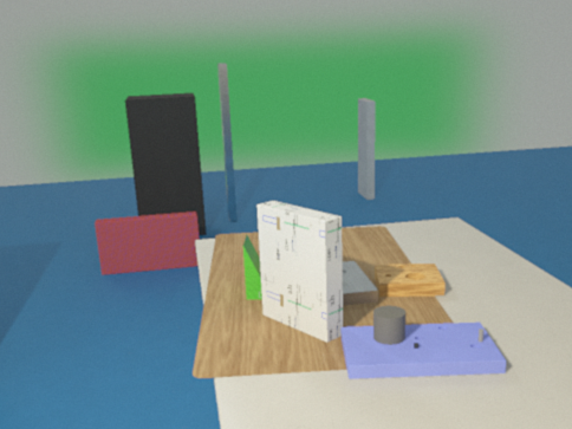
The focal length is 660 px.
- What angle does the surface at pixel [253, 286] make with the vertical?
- approximately 0°
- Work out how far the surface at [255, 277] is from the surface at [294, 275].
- approximately 15 cm
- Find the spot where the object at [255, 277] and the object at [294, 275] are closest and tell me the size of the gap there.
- approximately 4 cm
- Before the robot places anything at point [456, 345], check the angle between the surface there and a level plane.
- approximately 0°
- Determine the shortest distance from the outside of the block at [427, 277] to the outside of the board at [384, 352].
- approximately 15 cm
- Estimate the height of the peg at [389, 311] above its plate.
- approximately 4 cm
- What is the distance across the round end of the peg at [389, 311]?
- approximately 4 cm
